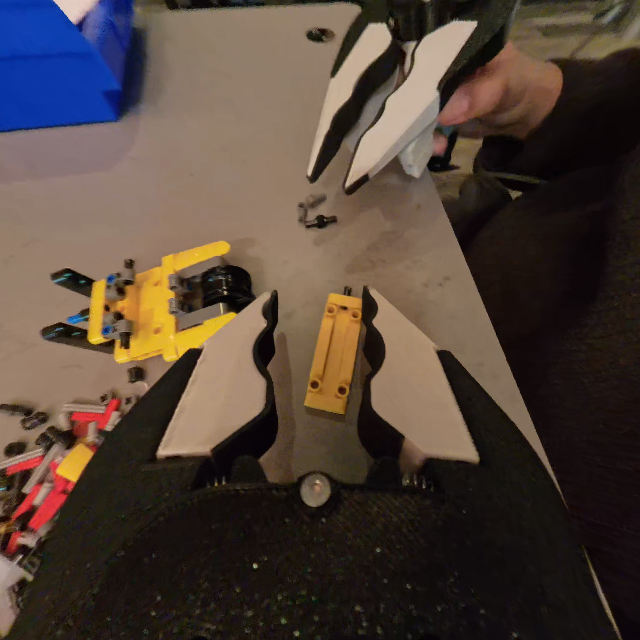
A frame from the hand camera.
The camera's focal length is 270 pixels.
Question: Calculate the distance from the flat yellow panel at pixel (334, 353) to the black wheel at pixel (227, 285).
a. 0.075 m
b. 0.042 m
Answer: a

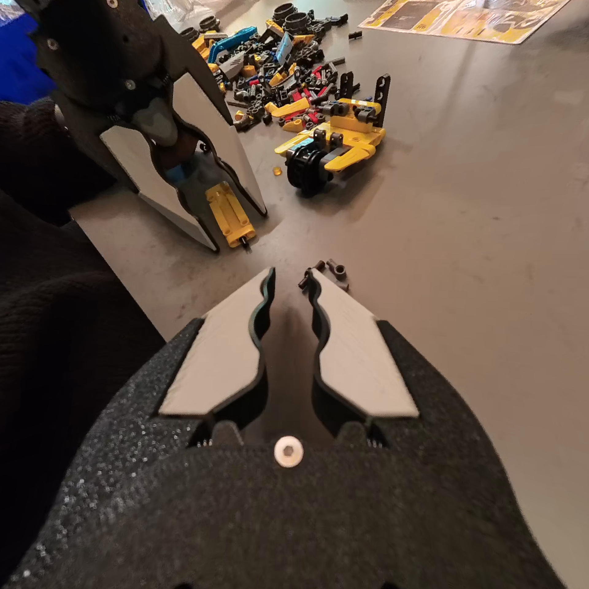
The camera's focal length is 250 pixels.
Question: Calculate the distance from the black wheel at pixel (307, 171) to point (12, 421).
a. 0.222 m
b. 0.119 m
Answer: a

